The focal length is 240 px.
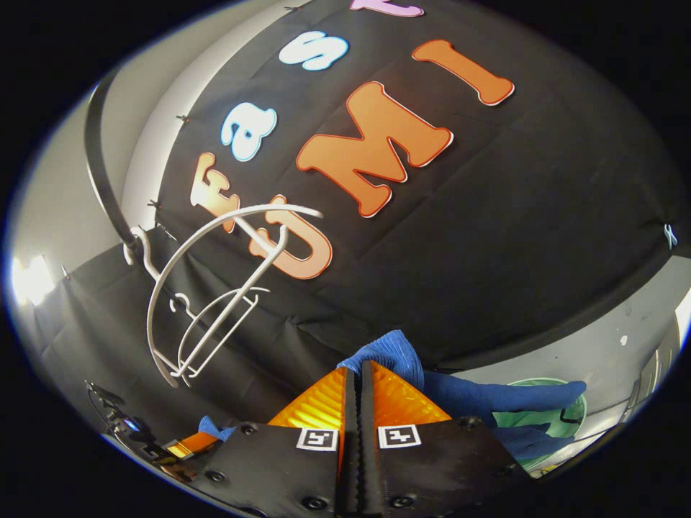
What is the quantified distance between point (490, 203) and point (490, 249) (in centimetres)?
16.8

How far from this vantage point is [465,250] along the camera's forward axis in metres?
0.658

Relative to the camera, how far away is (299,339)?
3.281 ft

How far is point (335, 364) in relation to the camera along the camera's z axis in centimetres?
98.2

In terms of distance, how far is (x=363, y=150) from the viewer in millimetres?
566

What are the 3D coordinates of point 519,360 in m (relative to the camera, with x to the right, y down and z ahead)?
(0.871, 0.572, 0.804)

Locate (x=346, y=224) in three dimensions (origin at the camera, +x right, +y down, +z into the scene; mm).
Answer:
(3, -122, 699)

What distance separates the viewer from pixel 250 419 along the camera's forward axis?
2.080ft

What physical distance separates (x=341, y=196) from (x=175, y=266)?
3.002 feet

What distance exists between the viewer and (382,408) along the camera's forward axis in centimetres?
8.0

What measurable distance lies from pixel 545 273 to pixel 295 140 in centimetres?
97.6

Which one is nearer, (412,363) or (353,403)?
(353,403)

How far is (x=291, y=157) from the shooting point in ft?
2.069

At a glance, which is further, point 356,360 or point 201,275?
point 201,275

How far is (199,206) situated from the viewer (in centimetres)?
84.5

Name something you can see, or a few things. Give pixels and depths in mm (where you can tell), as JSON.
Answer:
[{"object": "grey floor", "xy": [610, 352]}, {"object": "green laundry hamper", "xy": [524, 414]}, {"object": "garment", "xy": [394, 356], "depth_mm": 138}]

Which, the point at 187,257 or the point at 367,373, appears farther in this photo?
the point at 187,257

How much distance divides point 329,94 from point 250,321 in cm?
105.6
